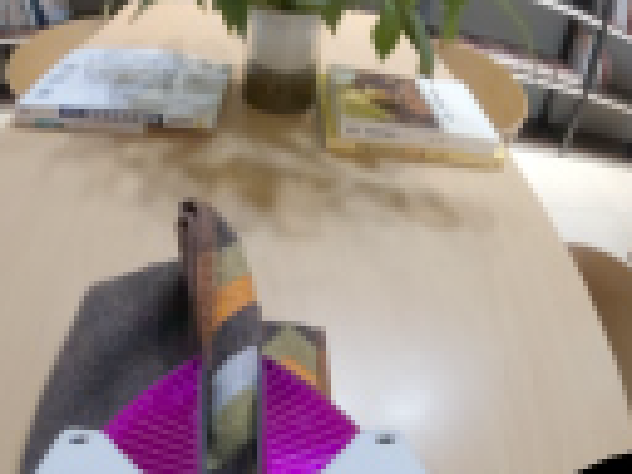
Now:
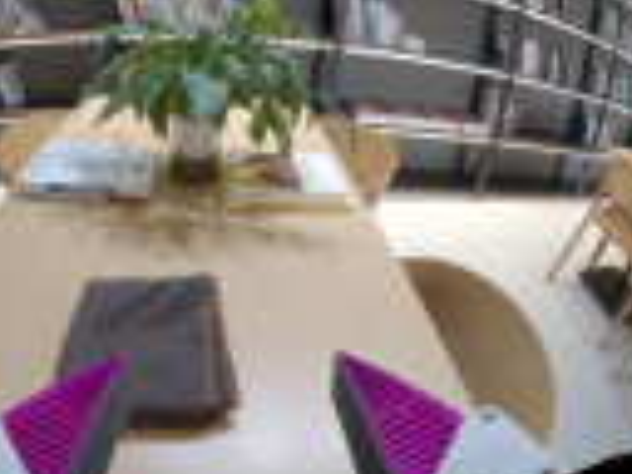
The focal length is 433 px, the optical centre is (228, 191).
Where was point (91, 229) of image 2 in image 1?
[119, 177]
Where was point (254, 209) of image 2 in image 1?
[371, 155]
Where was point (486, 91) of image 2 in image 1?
[578, 38]
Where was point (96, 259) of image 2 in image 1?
[122, 226]
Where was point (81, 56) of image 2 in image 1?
out of view
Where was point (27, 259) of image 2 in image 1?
[15, 225]
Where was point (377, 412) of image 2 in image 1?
on the gripper
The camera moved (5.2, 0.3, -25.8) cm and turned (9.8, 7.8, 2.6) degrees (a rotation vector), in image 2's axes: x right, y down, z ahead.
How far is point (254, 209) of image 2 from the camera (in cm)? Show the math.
In image 1: (371, 155)
Lens distortion: too large to triangulate
Estimated depth ~ 75.4 cm
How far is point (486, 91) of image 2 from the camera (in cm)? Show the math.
In image 1: (578, 38)
Lens distortion: too large to triangulate
Estimated depth ~ 227.9 cm
